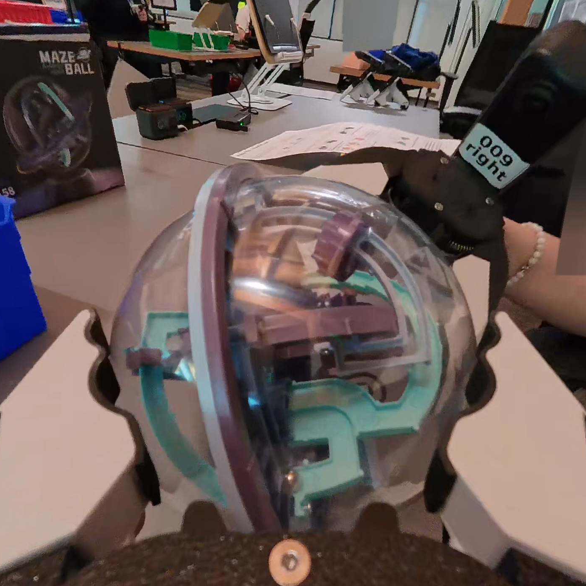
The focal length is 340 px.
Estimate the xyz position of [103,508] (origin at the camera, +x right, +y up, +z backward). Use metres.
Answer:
(-0.034, -0.039, -0.056)

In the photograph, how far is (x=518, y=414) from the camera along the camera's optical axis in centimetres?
7.7

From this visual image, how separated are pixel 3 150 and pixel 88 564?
1.536 feet

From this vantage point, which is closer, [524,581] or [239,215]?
[524,581]

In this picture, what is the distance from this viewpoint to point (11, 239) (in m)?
0.223

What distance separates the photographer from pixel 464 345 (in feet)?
0.383

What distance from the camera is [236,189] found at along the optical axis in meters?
0.123

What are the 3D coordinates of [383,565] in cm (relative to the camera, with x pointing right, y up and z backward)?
(1.3, -4.0, -4.6)

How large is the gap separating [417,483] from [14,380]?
26.5 cm

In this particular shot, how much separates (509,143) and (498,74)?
2.986 meters

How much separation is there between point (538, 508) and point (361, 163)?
20.6 centimetres

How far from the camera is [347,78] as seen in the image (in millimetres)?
2719

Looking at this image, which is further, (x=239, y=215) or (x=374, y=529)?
(x=239, y=215)

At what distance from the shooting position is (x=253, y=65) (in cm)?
390.6

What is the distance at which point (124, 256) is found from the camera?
369mm

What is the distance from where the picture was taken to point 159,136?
747 mm

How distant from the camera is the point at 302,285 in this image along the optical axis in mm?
106

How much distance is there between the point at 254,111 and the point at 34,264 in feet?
3.068

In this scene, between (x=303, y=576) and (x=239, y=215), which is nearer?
(x=303, y=576)

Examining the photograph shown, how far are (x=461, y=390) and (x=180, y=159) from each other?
0.663 metres

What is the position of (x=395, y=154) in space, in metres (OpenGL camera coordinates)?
(0.067, 0.089, -0.236)
